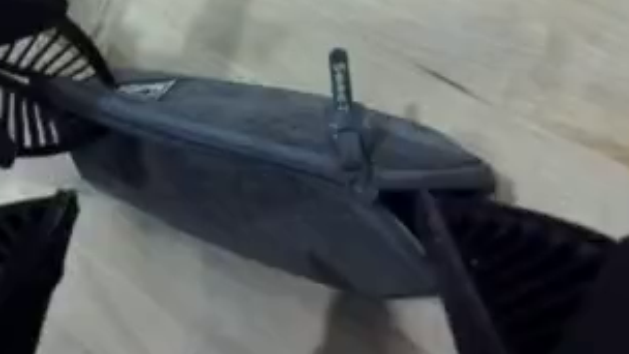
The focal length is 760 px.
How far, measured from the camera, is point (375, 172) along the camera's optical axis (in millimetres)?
313

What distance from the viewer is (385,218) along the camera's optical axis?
1.027 ft

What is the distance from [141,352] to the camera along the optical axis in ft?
1.373

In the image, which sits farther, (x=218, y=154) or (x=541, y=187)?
(x=541, y=187)

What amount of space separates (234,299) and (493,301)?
281 mm

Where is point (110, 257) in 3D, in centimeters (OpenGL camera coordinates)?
(-11.9, -4.7, -43.5)

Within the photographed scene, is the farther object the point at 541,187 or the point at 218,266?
the point at 218,266

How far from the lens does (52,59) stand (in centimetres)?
37.2

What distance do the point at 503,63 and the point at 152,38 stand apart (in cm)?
20.7

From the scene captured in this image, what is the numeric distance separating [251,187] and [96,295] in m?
0.152

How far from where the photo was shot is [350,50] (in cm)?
41.4

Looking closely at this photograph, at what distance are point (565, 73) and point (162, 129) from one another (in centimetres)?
19.6

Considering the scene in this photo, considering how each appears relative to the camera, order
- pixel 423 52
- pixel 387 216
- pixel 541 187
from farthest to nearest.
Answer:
pixel 423 52 > pixel 541 187 > pixel 387 216

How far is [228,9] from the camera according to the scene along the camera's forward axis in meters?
0.442

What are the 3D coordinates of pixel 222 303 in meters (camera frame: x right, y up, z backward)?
(-0.050, -0.068, -0.409)

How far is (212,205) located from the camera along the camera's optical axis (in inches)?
14.26

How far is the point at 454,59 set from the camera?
0.395 m

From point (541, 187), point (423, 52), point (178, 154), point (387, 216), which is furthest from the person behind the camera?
point (423, 52)

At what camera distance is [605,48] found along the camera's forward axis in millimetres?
374

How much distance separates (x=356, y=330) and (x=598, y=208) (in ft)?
0.417

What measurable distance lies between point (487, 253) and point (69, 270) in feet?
1.121

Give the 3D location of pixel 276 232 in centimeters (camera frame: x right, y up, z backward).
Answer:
(-1.8, -2.6, -35.1)
